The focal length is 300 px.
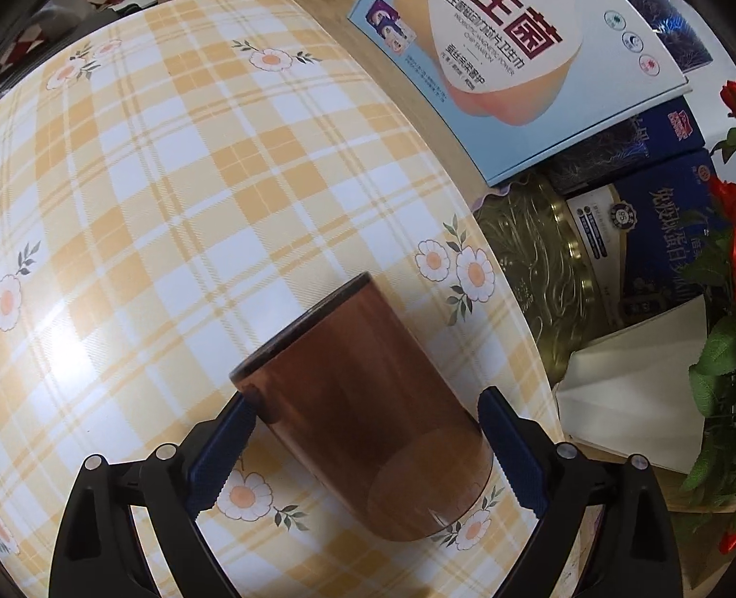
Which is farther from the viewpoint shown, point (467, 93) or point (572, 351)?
point (572, 351)

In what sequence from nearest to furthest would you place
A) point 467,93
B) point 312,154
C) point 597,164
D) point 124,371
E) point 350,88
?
point 124,371, point 312,154, point 350,88, point 467,93, point 597,164

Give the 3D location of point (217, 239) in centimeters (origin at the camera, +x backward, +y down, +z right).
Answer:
(-12.6, -2.9, -7.2)

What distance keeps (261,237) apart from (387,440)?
10.7cm

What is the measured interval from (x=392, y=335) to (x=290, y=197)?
0.317 ft

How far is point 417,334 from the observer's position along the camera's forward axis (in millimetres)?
168

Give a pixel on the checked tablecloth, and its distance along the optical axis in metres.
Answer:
[175, 181], 0.119 metres

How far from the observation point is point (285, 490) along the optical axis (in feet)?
0.399

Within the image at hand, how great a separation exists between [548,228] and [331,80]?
29.0cm

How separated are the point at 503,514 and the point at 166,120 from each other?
0.381 metres

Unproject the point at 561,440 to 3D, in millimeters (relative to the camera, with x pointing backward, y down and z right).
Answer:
(-233, 145, 202)

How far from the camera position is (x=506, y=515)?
18.8 cm

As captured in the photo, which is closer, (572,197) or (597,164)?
(597,164)

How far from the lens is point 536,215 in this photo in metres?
0.298

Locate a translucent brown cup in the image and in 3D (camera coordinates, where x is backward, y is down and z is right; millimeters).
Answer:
[367, 412], at (-88, 35, 0)

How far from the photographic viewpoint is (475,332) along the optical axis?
190 mm

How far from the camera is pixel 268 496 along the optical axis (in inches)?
4.61

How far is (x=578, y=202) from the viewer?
33.7 centimetres

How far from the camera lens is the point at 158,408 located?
10.2cm
